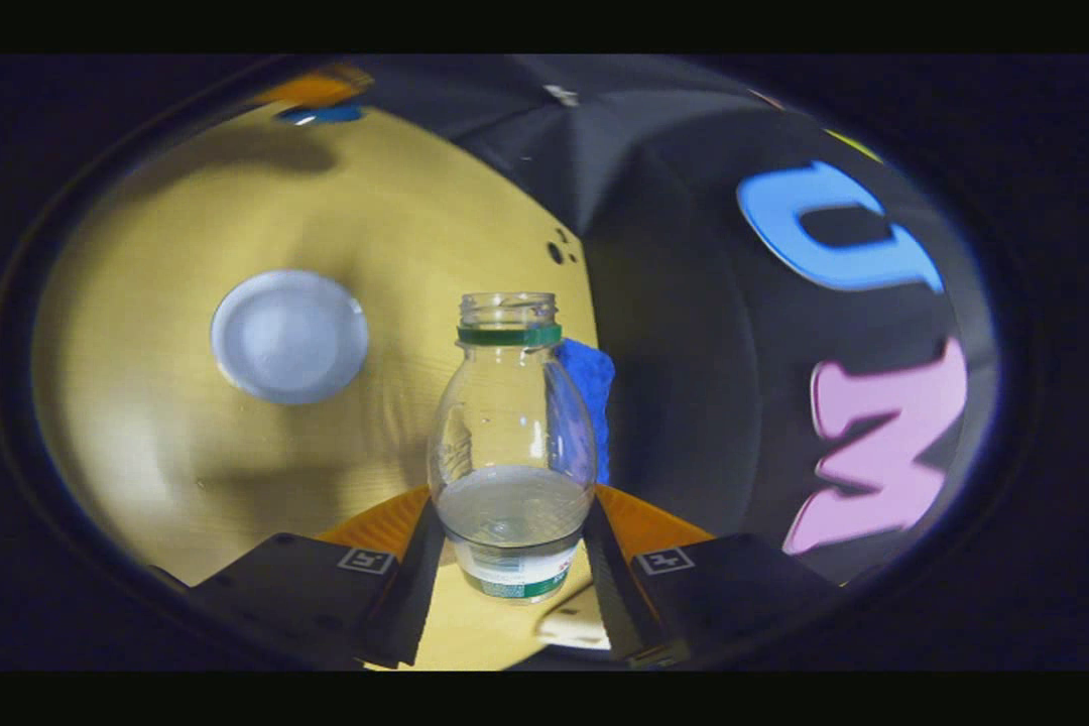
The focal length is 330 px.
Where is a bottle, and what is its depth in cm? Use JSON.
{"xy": [512, 444], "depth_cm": 9.9}
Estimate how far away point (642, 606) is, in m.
0.059
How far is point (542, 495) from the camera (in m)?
0.101
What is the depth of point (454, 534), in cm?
10.9
